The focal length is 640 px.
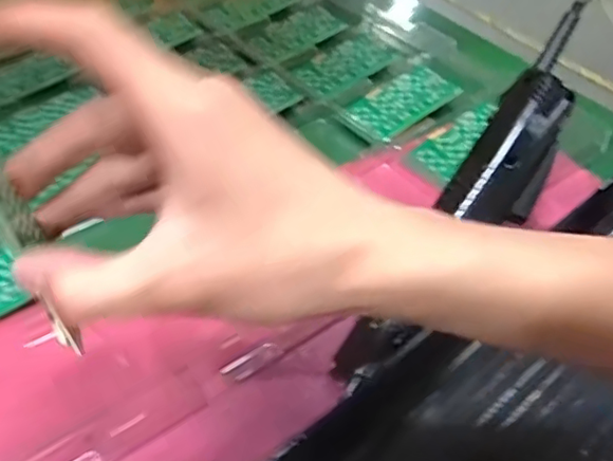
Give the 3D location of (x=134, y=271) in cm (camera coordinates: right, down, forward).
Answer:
(-5.1, 1.2, 19.2)

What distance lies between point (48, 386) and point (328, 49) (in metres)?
0.368

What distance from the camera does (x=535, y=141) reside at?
1.112ft

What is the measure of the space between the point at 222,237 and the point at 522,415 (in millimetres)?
206

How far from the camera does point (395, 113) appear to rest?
1.633 feet

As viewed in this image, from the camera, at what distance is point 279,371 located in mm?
335

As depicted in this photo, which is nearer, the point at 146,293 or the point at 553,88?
the point at 146,293

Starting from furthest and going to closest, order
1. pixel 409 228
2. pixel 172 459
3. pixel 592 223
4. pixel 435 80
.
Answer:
pixel 435 80
pixel 592 223
pixel 172 459
pixel 409 228

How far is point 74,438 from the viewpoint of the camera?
30.3 cm

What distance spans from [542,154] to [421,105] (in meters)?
0.171

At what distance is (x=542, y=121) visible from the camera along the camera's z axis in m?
0.341

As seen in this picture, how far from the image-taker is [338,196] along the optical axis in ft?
0.699

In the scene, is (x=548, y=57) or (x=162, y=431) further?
(x=548, y=57)

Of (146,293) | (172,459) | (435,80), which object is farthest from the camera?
(435,80)

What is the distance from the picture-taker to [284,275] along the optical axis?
0.199m

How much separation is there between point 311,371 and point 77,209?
0.491 ft

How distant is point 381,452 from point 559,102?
0.212 m

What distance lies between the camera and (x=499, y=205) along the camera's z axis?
33.6 centimetres

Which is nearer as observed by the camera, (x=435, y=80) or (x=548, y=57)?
(x=548, y=57)

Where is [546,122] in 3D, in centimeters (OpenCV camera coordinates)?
(12.8, -5.8, 34.1)

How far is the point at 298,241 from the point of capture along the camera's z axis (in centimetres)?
20.0

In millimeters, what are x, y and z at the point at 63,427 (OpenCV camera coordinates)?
(-116, 94, 307)

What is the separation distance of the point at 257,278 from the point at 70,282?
5.5cm
